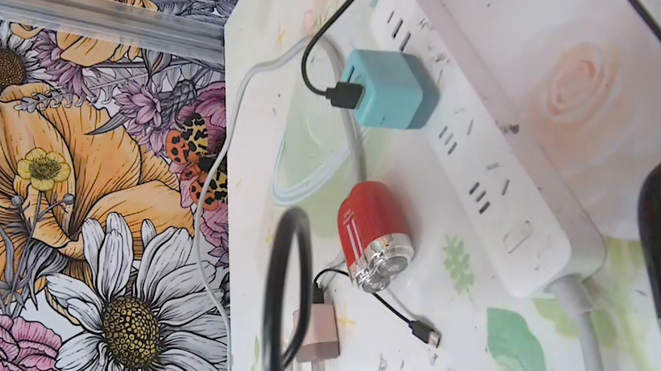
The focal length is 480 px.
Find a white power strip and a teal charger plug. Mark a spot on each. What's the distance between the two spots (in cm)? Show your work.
White power strip: at (525, 214), depth: about 22.7 cm
Teal charger plug: at (397, 101), depth: about 27.3 cm
Difference across the image: about 8.2 cm
Depth difference = 27.3 - 22.7 = 4.6 cm
Distance = sqrt(difference across the image^2 + depth difference^2) = sqrt(8.2^2 + 4.6^2) = 9.4 cm
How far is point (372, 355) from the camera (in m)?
0.379
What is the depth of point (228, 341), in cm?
74.0
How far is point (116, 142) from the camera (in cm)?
73.0
